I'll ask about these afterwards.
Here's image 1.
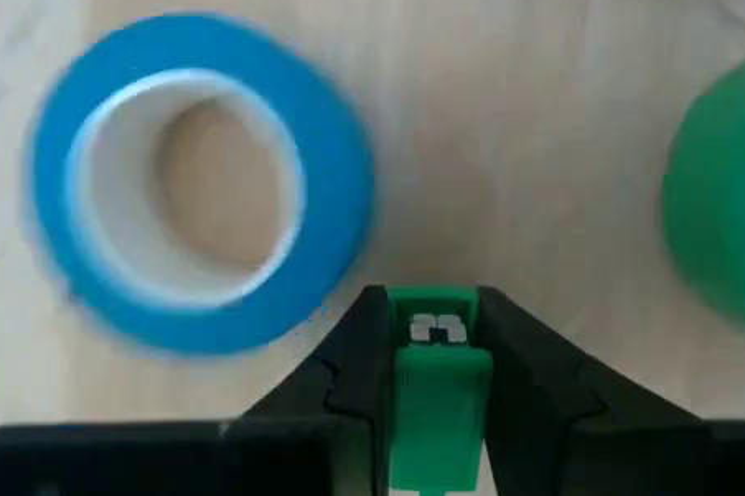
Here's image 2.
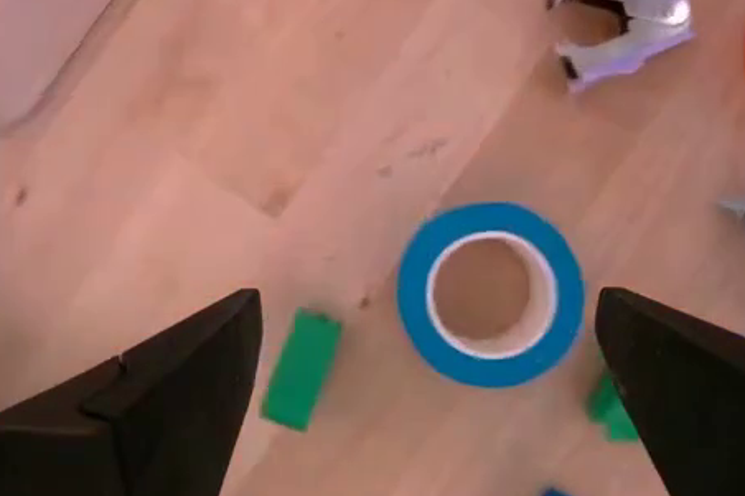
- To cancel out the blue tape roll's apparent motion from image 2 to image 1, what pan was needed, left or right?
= left
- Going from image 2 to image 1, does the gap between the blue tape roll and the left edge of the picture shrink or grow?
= shrink
